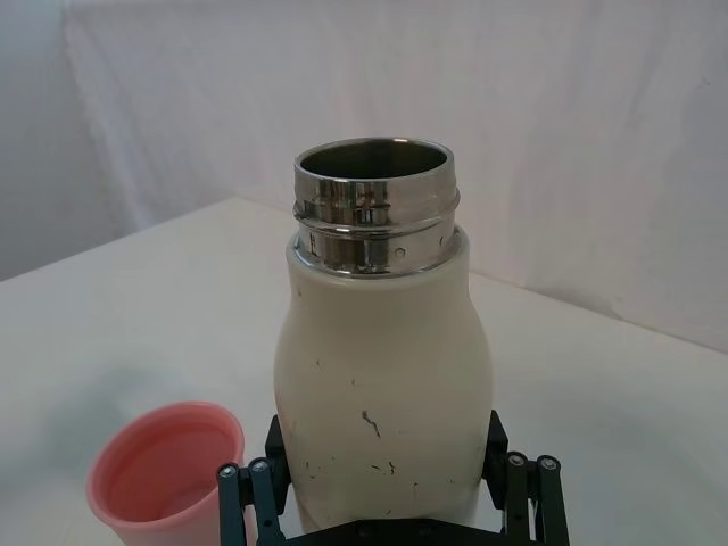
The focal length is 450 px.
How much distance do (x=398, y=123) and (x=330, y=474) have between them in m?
0.403

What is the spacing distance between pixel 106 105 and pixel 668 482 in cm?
99.3

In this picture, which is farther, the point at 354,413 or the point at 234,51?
the point at 234,51

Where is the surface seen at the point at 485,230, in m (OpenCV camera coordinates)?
(0.122, -0.052, 0.465)

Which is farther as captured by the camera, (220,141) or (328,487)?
(220,141)

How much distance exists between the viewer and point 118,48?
0.727 metres

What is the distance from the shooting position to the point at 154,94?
723mm

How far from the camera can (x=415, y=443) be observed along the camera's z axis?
0.394ft

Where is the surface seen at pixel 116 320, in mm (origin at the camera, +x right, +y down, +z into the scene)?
(-255, 41, 452)

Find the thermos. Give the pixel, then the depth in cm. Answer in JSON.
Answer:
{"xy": [387, 388], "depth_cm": 11.4}

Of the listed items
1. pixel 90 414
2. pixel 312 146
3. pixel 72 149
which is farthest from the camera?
pixel 72 149

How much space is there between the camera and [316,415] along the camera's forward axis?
0.404 feet

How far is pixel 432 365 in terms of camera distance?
11.5cm

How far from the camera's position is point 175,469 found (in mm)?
242

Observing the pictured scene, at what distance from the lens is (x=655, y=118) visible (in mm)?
326

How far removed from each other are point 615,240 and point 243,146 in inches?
19.43

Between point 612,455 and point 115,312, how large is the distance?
1.528 feet

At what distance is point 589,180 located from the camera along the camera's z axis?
14.81 inches
